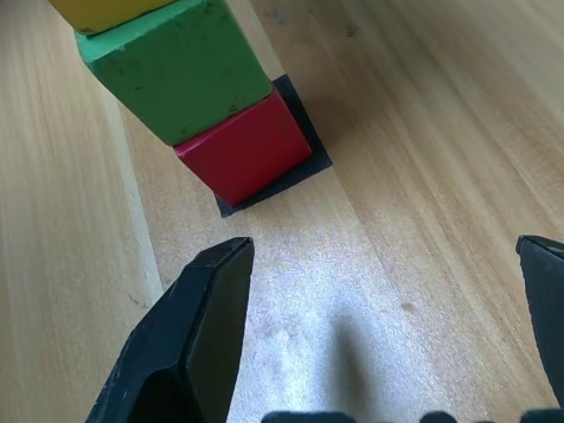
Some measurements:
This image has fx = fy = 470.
Do you know how wide the red block at (247,152) is? No need to be exact. Don't use digits.
four centimetres
I need to know which is nearer the camera, the green block at (179,69) or the red block at (247,152).
the green block
